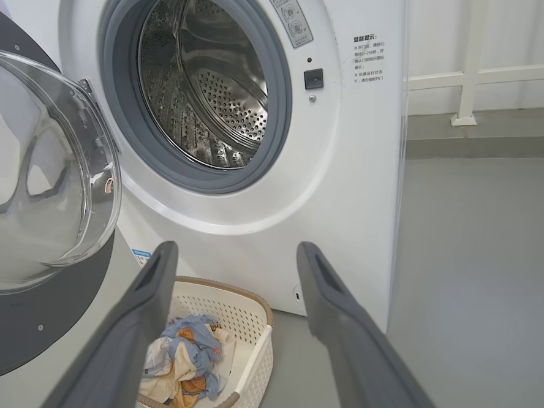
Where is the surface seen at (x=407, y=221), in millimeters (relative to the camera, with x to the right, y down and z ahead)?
(329, 43, 794)

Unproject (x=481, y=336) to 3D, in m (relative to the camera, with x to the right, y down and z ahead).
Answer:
(0.336, 0.214, 0.527)

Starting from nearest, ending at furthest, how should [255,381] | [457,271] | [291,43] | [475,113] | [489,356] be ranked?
[291,43]
[255,381]
[489,356]
[457,271]
[475,113]

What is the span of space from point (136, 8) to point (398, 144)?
38.3 centimetres

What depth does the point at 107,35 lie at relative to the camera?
39.7 cm

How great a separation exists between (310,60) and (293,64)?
0.77 inches

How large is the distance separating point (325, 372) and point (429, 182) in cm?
65.2

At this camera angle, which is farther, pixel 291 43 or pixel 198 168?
pixel 198 168

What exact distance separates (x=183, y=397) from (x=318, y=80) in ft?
1.666

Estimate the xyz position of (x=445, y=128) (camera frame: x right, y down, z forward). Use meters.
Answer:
(0.526, -0.231, 0.996)

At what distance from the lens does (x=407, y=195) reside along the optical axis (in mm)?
893

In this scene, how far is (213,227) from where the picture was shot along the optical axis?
542 millimetres

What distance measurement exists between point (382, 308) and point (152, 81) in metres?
0.547

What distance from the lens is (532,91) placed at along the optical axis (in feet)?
3.219

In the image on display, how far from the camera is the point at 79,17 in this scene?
395 millimetres

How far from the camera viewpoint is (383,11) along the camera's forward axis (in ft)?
0.918

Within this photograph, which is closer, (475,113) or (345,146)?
(345,146)

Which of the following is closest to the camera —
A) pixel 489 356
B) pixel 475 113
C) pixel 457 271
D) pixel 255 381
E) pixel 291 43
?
pixel 291 43

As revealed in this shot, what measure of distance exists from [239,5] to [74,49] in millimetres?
295

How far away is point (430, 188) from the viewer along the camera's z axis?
0.904m

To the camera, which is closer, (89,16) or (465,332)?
(89,16)

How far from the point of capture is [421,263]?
0.674m

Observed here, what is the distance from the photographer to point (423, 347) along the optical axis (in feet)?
1.720
